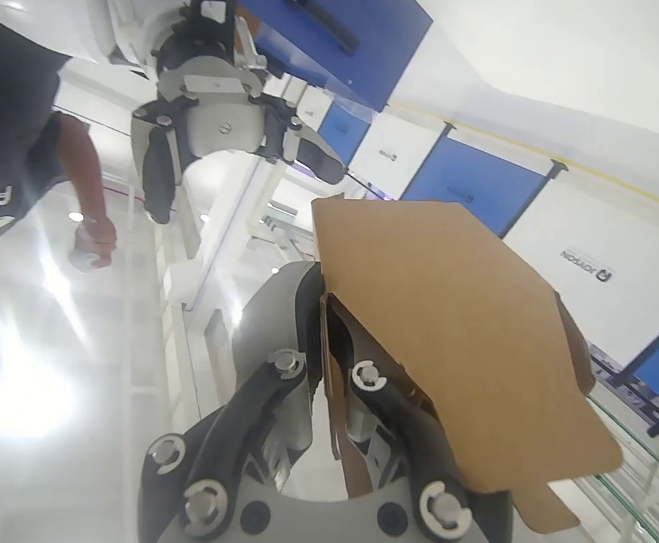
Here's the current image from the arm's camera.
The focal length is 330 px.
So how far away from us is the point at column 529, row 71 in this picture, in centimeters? Maybe 50.4 centimeters.
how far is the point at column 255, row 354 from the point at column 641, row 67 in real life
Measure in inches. Around 20.1 inches.
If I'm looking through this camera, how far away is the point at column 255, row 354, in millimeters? 87 millimeters.
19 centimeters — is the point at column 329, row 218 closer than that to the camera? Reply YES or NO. YES
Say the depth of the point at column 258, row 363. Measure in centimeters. The depth is 8.6 centimeters.
